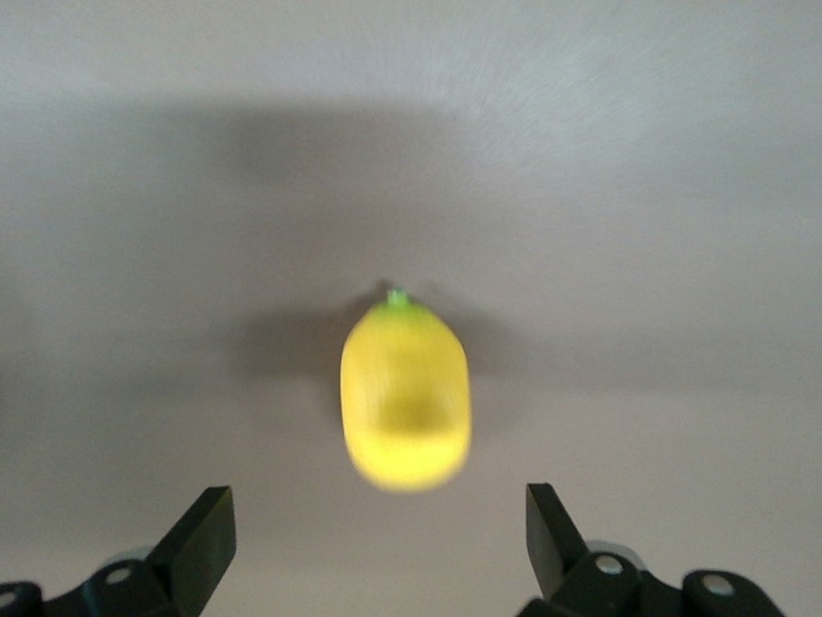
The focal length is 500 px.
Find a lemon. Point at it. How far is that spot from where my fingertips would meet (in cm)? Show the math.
Where the fingertips would meet: pixel (381, 491), depth ≈ 16.4 cm
Lemon: pixel (403, 369), depth ≈ 20.2 cm
Forward = object depth - fingertip depth = 20.2 - 16.4 = 3.8 cm
Right of the fingertips ≈ 0.7 cm
Down from the fingertips ≈ -3.6 cm
Distance = sqrt(forward^2 + right^2 + down^2) = sqrt(3.8^2 + 0.7^2 + (-3.6)^2) = 5.3 cm
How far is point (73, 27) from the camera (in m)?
0.208
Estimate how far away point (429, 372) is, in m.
0.205
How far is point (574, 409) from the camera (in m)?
0.269
